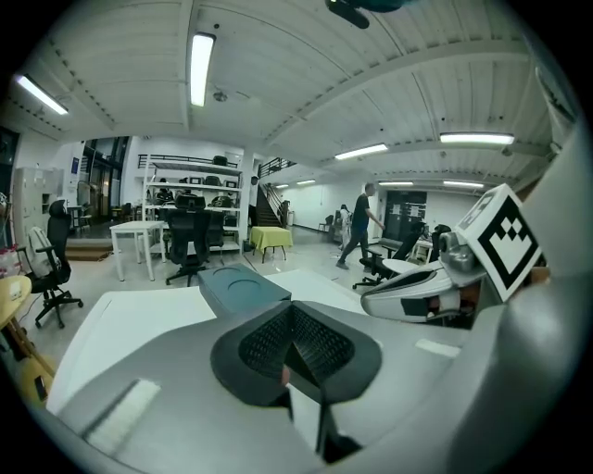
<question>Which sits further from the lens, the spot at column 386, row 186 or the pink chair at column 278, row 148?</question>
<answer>The camera can't see the pink chair from here.</answer>
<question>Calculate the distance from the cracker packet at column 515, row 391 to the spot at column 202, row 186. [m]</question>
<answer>I'd need a view that shows the cracker packet, and this one doesn't.</answer>
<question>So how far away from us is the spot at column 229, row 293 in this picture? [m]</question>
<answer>approx. 0.30 m</answer>
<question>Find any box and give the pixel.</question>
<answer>column 244, row 287</answer>
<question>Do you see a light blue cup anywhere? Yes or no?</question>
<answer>no</answer>
